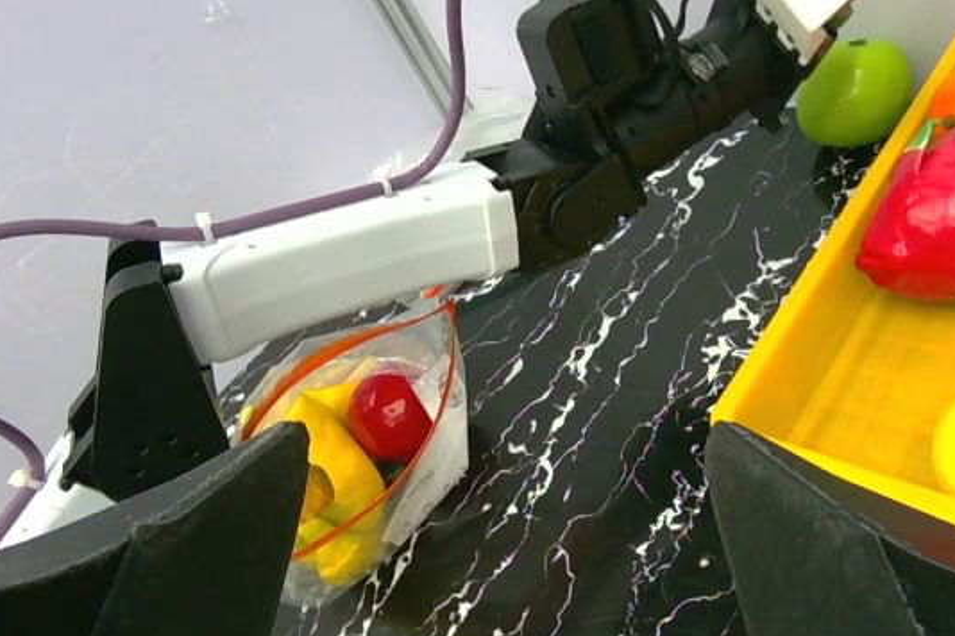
Measured along the approach axis, the fingertips are short of the bag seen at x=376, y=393 by 22.0 cm.
Measured along the approach axis, the fingertips are short of the yellow tray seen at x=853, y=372 by 17.1 cm.
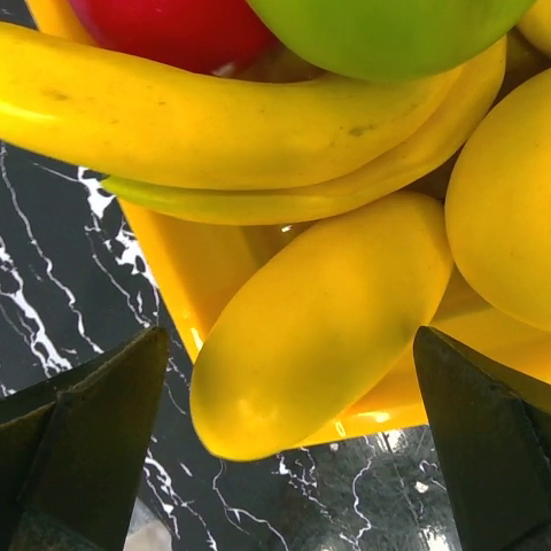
Measured along the approach axis, the fingertips are short of the apple seen at x=192, y=35 by 3.9 cm.
